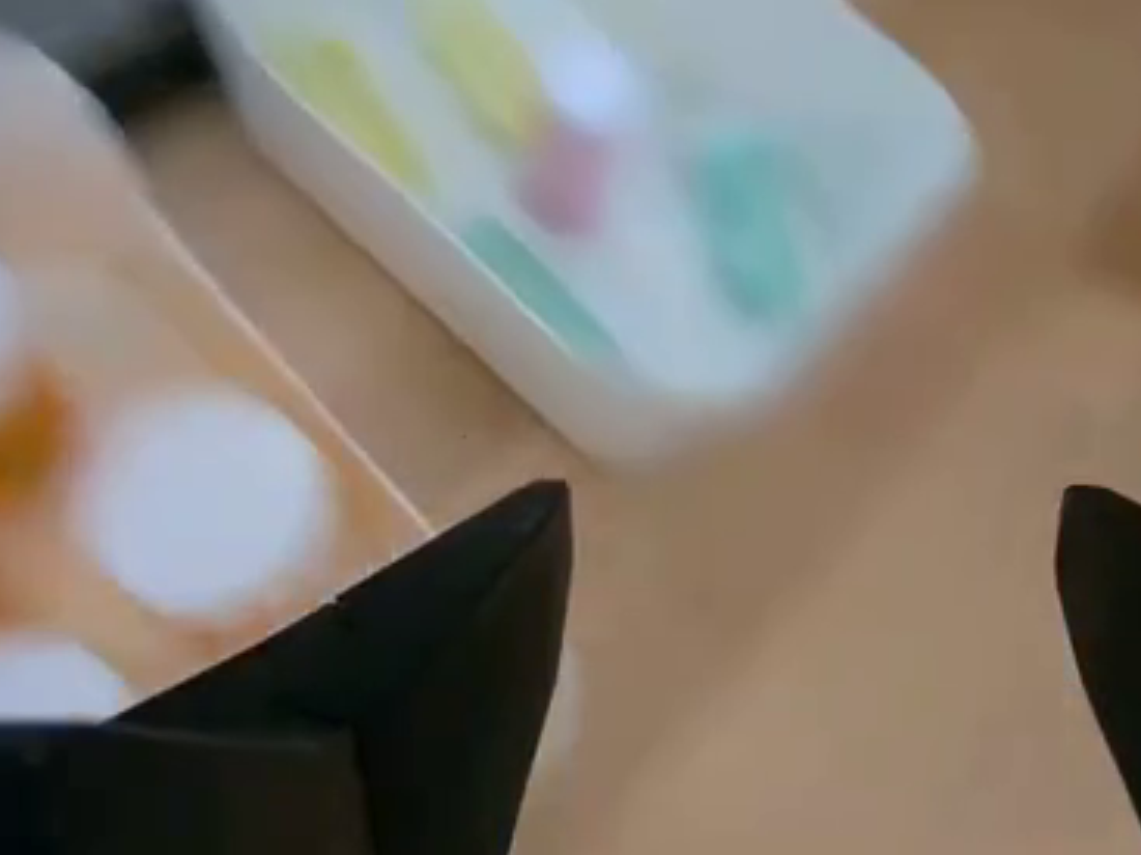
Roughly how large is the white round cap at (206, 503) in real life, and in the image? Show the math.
True span ≈ 4.3 cm
Edges: (121, 418), (279, 576)
Span in the image = √((279 − 121)² + (576 − 418)²) = 223 px
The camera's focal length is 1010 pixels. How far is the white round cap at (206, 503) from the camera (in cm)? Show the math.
Depth = focal length × true span / span in the image = 1010 × 4.3 / 223 = 19.5 cm
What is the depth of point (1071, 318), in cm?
38.3
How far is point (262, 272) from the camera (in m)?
0.293
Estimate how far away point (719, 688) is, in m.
0.285
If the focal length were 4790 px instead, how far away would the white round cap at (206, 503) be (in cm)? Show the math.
Depth = focal length × true span / span in the image = 4790 × 4.3 / 223 = 92.4 cm
